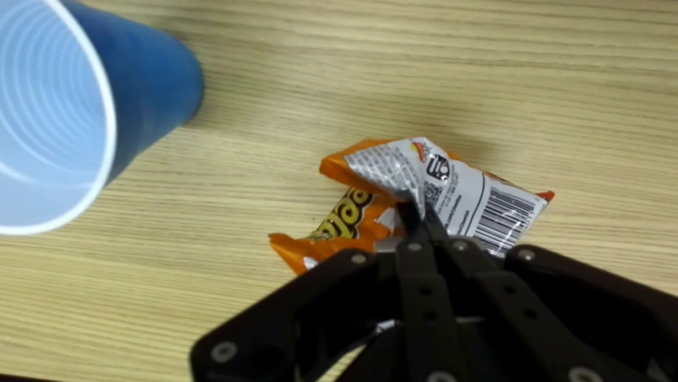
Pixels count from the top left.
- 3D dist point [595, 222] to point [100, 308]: 364 mm.
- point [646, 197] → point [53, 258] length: 415 mm.
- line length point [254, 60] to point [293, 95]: 31 mm.
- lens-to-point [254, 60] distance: 247 mm.
